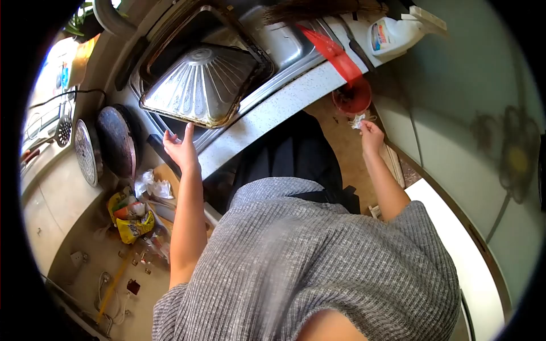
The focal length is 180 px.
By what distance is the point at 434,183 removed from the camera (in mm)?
666

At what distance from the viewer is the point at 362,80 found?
857 millimetres

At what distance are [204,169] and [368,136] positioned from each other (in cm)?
50.9

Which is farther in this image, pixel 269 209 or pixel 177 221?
pixel 177 221

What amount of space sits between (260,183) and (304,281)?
255 millimetres

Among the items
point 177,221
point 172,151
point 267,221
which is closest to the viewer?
point 267,221

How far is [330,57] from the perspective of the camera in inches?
13.88

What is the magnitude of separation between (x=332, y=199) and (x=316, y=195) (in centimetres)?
3.6

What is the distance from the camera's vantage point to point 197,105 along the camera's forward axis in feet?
1.230

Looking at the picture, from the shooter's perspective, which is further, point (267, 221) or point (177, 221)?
point (177, 221)

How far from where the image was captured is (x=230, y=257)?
7.54 inches

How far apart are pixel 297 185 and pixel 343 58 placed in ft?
1.101

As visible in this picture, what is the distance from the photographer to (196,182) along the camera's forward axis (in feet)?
1.120

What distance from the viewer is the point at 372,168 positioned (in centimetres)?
41.1

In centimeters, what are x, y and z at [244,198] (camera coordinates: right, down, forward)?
(-9.3, 5.3, 37.4)

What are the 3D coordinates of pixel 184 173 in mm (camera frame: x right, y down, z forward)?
(-219, -2, 329)

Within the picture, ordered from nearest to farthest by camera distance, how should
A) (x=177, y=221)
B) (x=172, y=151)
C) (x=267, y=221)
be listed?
1. (x=267, y=221)
2. (x=177, y=221)
3. (x=172, y=151)

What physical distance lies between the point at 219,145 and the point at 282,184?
0.245 metres

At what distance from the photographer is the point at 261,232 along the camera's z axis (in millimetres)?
231

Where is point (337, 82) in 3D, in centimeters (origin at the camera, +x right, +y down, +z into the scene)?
(12.9, -23.8, 39.3)

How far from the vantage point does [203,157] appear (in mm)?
505

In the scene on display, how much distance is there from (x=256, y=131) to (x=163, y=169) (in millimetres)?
383
